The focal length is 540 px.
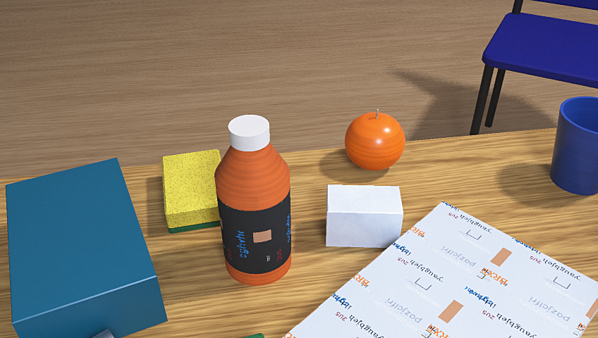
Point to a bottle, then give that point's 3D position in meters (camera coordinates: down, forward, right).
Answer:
(254, 204), at (0.027, 0.401, -0.034)

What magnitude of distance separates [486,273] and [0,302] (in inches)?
15.85

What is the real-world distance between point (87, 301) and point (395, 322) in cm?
22.5

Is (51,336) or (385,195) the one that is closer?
(51,336)

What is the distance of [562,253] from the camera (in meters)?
0.485

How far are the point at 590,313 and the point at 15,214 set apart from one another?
1.538ft

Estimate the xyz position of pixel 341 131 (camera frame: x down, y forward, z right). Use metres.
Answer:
(-0.148, 2.099, 0.167)

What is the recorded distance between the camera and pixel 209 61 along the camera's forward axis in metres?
2.597

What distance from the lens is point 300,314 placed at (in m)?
0.432

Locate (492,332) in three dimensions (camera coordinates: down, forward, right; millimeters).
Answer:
(121, 395, 143)

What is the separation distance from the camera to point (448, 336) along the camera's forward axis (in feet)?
1.290

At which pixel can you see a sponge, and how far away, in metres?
[190,191], 0.515 metres

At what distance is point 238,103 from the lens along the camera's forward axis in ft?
7.472

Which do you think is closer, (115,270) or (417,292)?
(115,270)

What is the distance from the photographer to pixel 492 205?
538mm

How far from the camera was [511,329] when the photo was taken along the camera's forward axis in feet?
1.305

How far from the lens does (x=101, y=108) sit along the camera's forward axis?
2246 millimetres

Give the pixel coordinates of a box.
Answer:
(79, 256)

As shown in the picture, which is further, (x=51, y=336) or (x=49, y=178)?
(x=49, y=178)

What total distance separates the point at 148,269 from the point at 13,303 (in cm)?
9.3
